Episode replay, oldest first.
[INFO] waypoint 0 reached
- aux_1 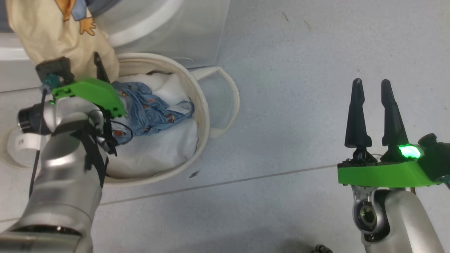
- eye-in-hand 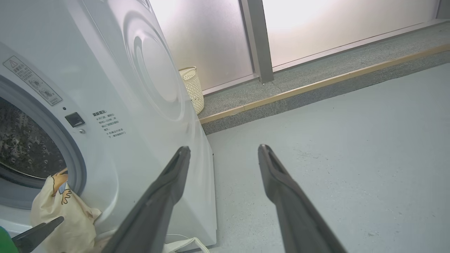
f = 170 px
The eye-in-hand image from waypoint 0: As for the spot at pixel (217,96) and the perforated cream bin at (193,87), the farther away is the spot at pixel (217,96).
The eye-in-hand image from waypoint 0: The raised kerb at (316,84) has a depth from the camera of 0.964 m.
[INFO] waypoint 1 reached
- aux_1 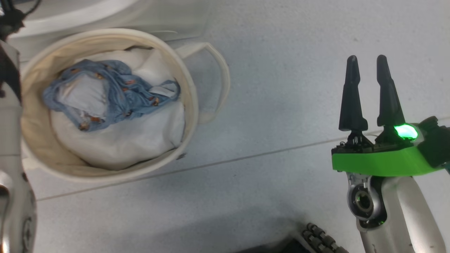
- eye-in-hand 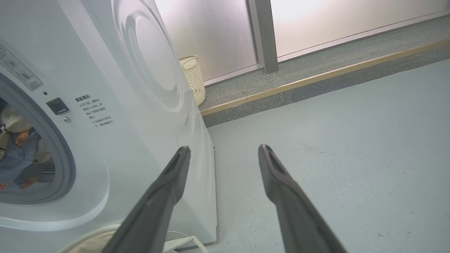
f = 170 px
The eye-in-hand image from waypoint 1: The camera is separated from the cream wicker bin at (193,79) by 0.930 m.
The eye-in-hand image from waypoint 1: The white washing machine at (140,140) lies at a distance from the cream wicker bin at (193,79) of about 0.715 m.
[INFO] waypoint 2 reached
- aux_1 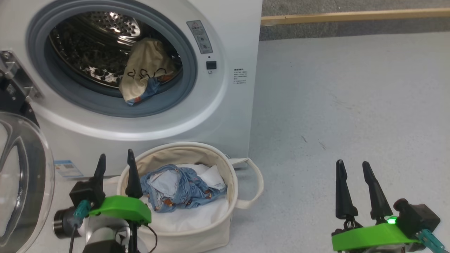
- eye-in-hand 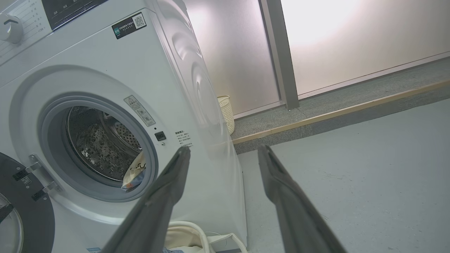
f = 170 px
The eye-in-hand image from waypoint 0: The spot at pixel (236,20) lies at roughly 1.122 m from the camera.
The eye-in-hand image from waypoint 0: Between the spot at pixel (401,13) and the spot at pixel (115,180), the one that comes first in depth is the spot at pixel (115,180).
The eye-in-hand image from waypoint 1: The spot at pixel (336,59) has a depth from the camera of 0.996 m.
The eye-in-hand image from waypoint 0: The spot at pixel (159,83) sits 0.421 m from the camera.
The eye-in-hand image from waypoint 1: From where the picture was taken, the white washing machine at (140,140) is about 0.271 m away.
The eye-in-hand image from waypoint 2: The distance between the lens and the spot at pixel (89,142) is 0.661 m.
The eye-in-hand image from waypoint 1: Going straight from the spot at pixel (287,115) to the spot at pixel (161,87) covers 0.699 m.
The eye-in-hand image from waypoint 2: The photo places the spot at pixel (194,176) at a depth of 0.461 m.
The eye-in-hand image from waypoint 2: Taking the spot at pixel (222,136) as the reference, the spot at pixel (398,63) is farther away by 0.555 m.
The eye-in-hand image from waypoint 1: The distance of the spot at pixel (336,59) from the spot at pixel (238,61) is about 0.606 m.
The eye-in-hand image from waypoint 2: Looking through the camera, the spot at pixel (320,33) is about 1.203 m away.
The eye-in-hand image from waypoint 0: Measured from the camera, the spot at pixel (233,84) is 1.276 m away.
